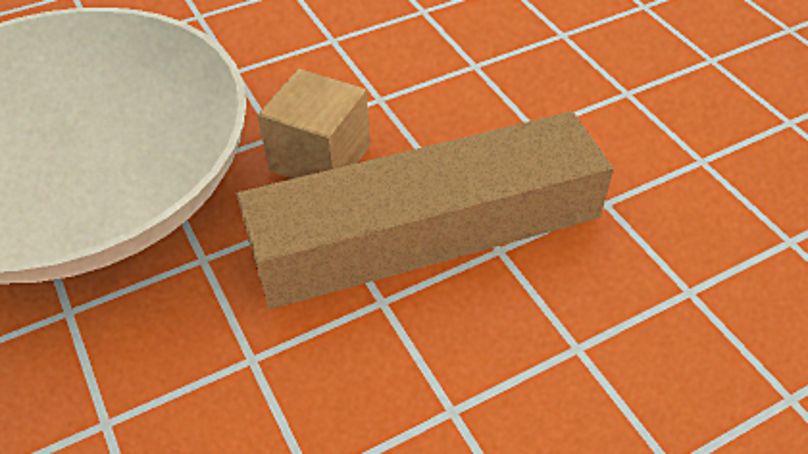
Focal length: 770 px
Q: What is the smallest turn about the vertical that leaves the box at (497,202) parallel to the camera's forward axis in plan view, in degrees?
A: 72
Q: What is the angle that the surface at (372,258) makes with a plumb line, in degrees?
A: 0
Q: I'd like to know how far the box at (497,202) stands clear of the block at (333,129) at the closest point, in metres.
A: 0.014
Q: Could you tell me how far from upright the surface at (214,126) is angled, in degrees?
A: 47
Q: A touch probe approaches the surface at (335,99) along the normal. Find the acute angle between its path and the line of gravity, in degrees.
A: 0
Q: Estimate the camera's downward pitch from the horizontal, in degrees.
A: 49
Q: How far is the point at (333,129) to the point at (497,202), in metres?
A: 0.070
